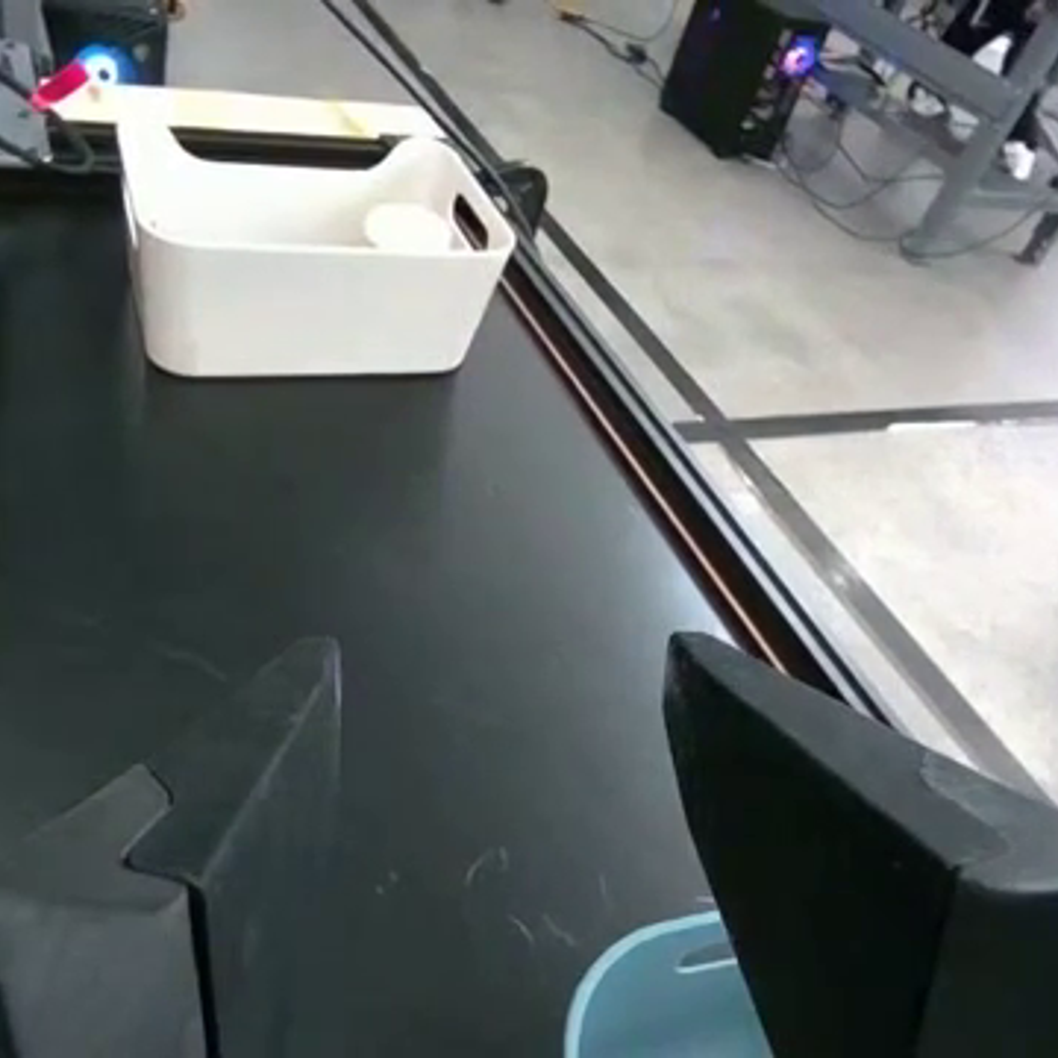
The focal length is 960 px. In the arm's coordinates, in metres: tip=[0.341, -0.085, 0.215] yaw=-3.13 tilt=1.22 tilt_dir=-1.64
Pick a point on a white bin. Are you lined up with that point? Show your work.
White bin: pixel (277, 295)
Going straight down, the gripper lands: below the image
Error right in the image ≈ -0.055 m
Error up in the image ≈ 0.356 m
Image right, in the arm's axes = (cos(yaw), sin(yaw)) = (cos(-3.13), sin(-3.13)) = (-1.000, -0.012)
Image up, in the arm's axes = (-sin(yaw), cos(yaw)) = (0.012, -1.000)
Move = error right × image right + error up × image up = -0.055 × (-1.000, -0.012) + 0.356 × (0.012, -1.000) = (0.059, -0.355) m
Target = tip + move = (0.341, -0.085) + (0.059, -0.355) = (0.400, -0.440) m
Distance to move = √(0.059² + (-0.355)²) = 0.360 m
Lined up (within 0.02 m)? 0.360 ≥ 0.02, so no
